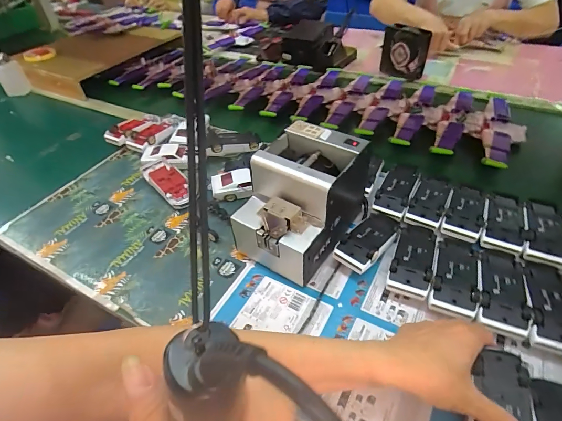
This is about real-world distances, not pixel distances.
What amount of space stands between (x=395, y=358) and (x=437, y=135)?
20.89 inches

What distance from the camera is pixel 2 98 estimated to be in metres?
1.036

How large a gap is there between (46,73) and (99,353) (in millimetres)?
1033

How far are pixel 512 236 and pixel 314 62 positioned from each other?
2.406 feet

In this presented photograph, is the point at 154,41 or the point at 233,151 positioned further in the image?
the point at 154,41

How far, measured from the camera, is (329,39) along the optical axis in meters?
0.977

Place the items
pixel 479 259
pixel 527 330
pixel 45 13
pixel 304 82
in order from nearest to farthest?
pixel 527 330, pixel 479 259, pixel 304 82, pixel 45 13

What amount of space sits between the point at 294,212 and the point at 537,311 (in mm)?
308

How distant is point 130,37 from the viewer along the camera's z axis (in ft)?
4.110

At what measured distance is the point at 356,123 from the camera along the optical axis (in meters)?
0.740

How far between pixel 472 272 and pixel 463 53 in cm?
86.6

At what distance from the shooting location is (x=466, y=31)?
3.279ft

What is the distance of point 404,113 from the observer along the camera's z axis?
2.491 feet

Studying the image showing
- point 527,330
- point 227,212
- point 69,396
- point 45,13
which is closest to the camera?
point 69,396

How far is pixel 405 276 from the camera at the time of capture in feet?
1.398

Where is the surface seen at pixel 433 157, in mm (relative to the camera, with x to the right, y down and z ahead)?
(312, -108, 676)

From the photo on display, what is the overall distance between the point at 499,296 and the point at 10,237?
74.6 centimetres

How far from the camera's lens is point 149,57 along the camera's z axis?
117.1 cm

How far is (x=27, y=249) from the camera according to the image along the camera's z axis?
21.51 inches

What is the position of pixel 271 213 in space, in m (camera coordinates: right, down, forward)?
(-0.013, 0.005, 0.438)

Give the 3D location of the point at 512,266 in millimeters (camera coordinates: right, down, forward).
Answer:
(311, 76, 439)

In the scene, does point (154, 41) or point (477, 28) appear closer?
point (477, 28)

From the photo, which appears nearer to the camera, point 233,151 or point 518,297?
point 518,297
